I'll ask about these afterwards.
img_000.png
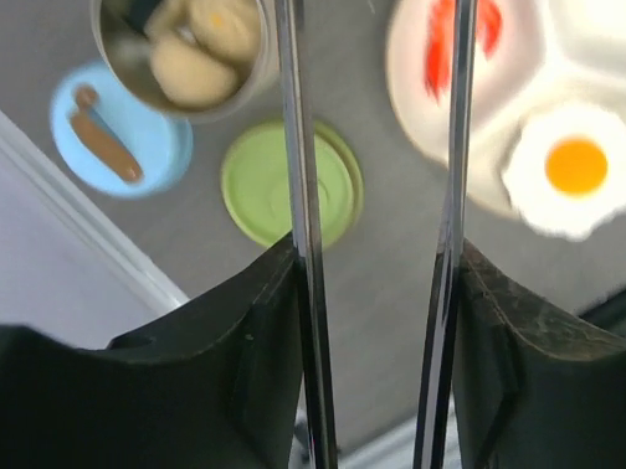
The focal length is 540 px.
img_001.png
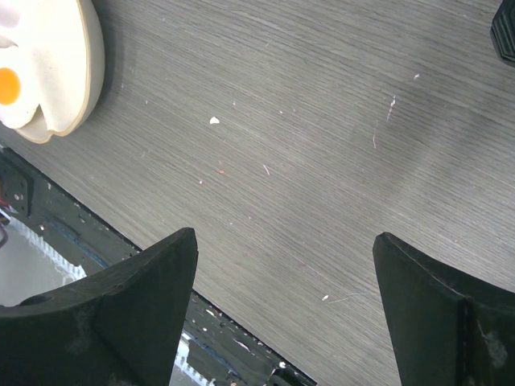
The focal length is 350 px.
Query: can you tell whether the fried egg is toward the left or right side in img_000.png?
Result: Right
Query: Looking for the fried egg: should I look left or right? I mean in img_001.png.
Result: Left
